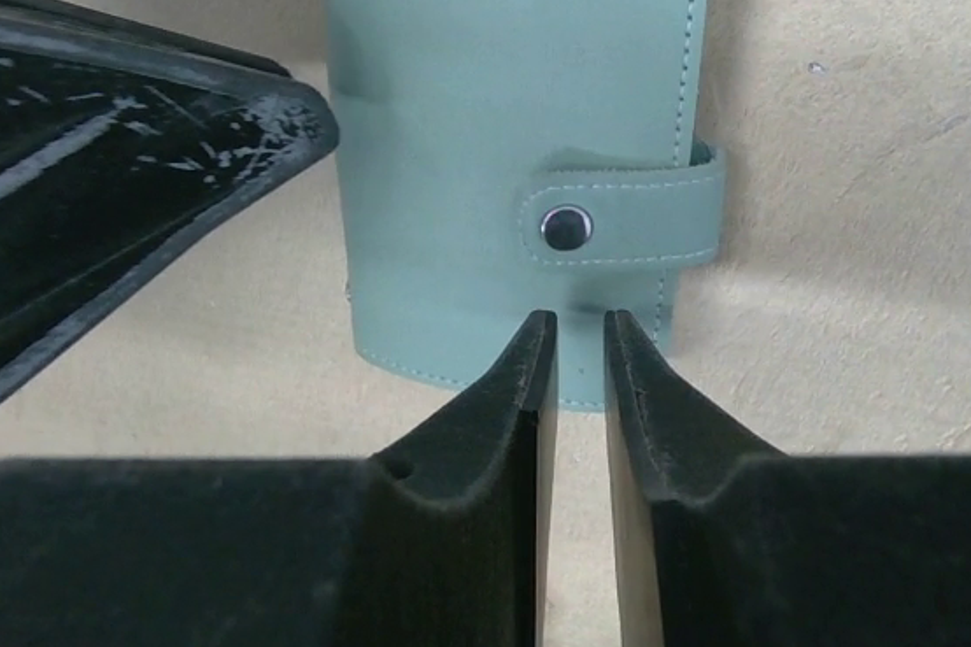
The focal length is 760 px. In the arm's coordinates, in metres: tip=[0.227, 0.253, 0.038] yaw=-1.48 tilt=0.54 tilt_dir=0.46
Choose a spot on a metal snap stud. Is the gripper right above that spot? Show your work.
Metal snap stud: at (565, 221)
Spot straight below the gripper: (590, 302)
Gap right in the image ≈ -0.004 m
Gap up in the image ≈ 0.018 m
Image right, in the arm's axes = (cos(yaw), sin(yaw)) = (cos(-1.48), sin(-1.48)) = (0.091, -0.996)
Image up, in the arm's axes = (-sin(yaw), cos(yaw)) = (0.996, 0.091)
Move = gap right × image right + gap up × image up = -0.004 × (0.091, -0.996) + 0.018 × (0.996, 0.091) = (0.018, 0.006) m
Goal = tip + move = (0.227, 0.253) + (0.018, 0.006) = (0.245, 0.259) m
Length of the move = √(0.018² + 0.006²) = 0.019 m
Lined up (within 0.02 m)? 0.019 < 0.02, so yes
